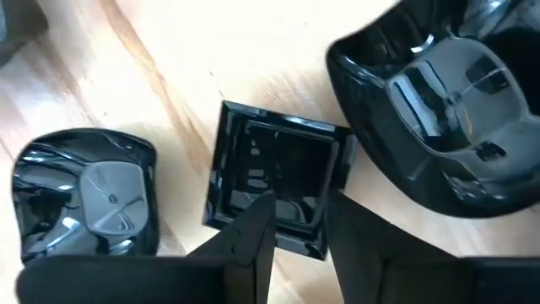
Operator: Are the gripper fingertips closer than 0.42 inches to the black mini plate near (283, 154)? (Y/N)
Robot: N.
